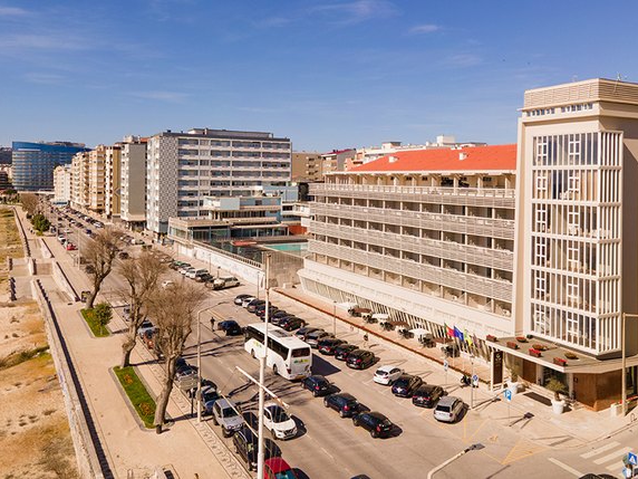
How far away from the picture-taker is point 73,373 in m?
48.6

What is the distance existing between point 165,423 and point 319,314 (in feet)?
108

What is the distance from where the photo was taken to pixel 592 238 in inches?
1588

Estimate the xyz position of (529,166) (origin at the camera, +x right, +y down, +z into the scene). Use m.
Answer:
(17.00, -5.86, 44.98)

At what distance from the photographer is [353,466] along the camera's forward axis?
107 ft

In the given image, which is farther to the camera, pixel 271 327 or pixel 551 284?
pixel 271 327

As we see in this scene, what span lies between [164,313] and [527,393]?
28605 mm

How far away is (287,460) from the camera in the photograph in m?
33.3

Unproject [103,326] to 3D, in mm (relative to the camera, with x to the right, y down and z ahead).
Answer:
(-23832, 9619, 62849)

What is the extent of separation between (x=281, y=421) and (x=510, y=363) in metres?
20.8

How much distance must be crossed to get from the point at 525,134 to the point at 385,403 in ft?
79.1

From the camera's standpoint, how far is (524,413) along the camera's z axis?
40.1 m

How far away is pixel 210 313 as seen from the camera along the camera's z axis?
232 feet

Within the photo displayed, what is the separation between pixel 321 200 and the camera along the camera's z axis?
7764cm

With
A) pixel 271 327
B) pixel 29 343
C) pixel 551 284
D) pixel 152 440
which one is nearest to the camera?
pixel 152 440

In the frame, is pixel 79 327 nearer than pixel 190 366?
No

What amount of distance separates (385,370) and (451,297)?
1335cm

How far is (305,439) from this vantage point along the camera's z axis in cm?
3626

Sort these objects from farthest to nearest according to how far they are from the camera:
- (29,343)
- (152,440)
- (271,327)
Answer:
(29,343)
(271,327)
(152,440)

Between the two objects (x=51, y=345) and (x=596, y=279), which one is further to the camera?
(x=51, y=345)

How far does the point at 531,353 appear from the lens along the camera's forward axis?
4139 cm

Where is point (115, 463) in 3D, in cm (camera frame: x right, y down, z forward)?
(-1193, 1316, 3335)

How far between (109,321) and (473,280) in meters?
39.6
